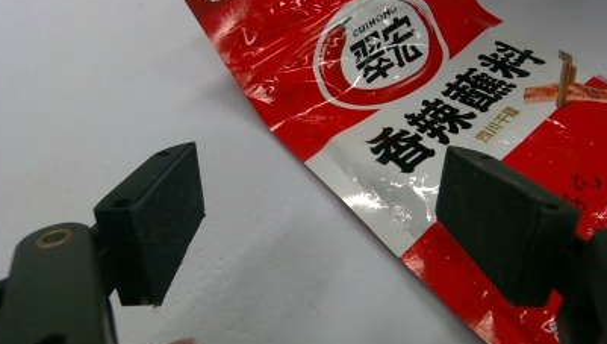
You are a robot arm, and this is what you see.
point-to-point distance the pouch at [432, 88]–point [462, 243] ... 98 millimetres
farther from viewpoint point [462, 243] vs point [220, 168] ... Point [220, 168]
est. distance point [159, 141] to point [220, 168] ... 37 millimetres
closer: point [105, 14] or the pouch at [432, 88] ... The pouch at [432, 88]
point [477, 231] depth from viewpoint ... 89 millimetres
